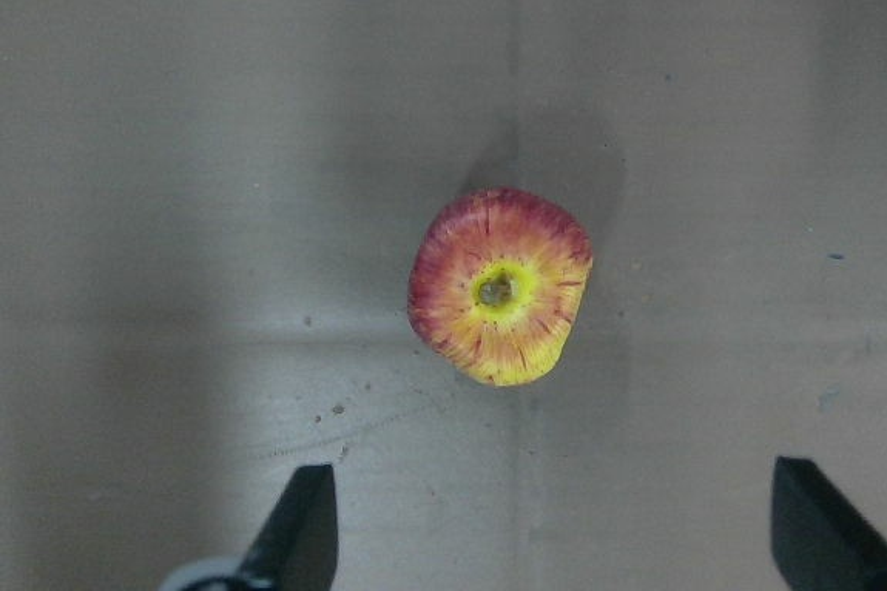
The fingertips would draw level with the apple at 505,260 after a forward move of 8.3 cm.
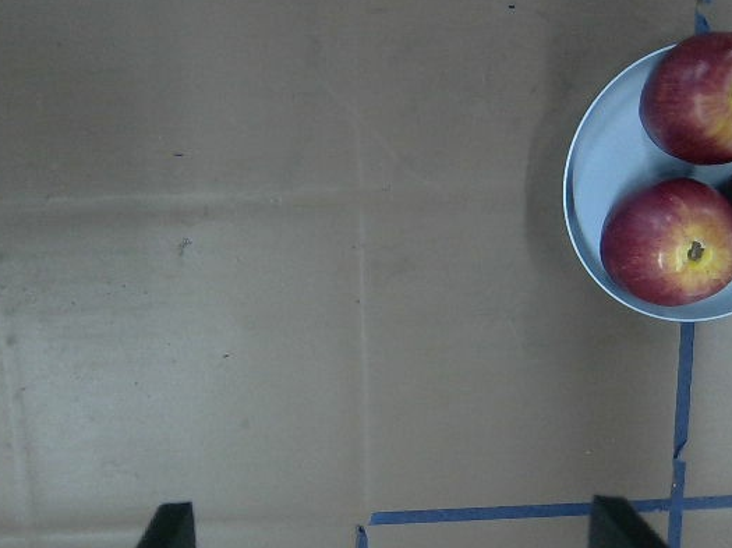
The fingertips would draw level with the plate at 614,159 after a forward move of 28.9 cm.
